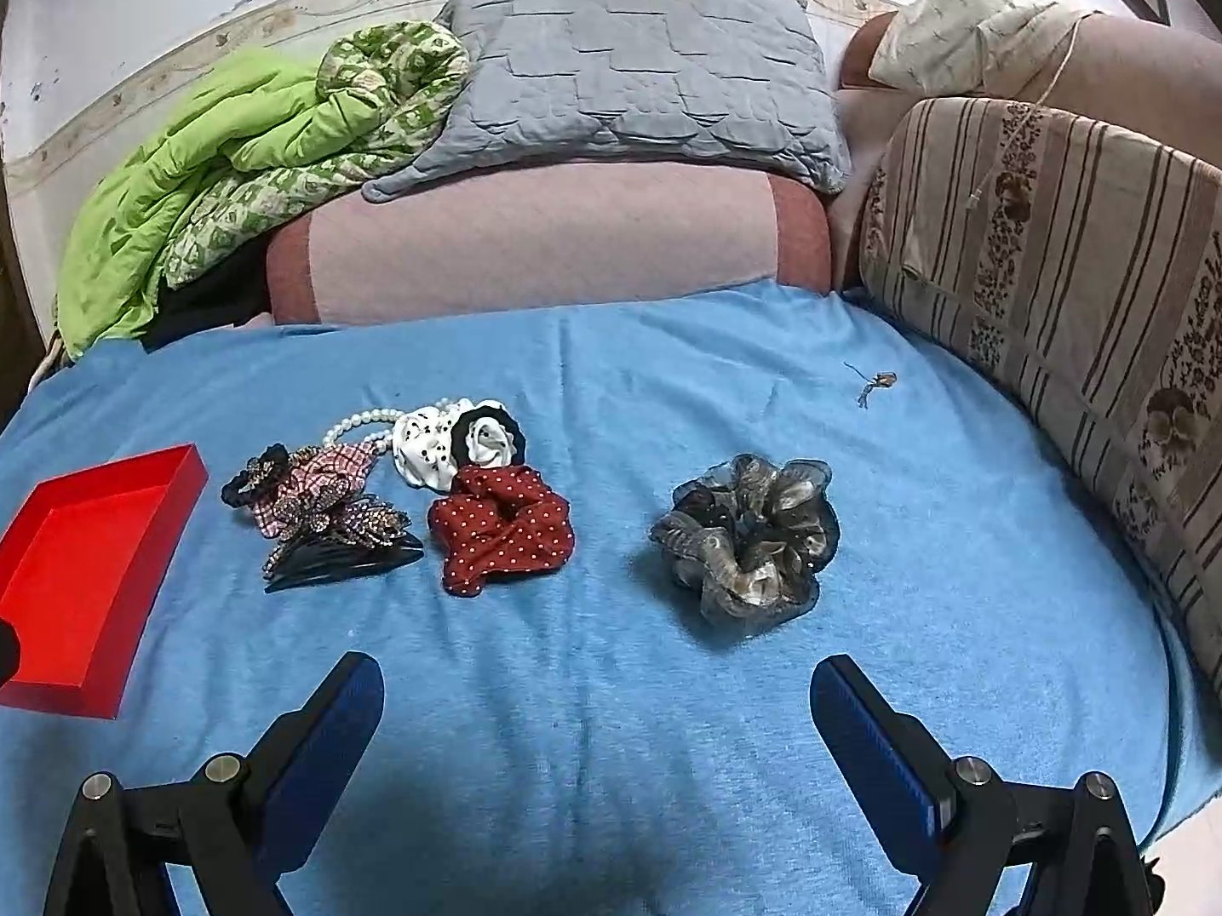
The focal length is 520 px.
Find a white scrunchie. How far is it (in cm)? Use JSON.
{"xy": [424, 462], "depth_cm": 32.8}
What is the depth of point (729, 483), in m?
0.275
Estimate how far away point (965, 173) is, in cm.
37.5
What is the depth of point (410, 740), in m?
0.207
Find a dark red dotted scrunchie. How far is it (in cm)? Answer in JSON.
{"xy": [500, 520], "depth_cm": 28.2}
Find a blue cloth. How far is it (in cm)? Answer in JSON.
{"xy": [599, 812], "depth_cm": 18.4}
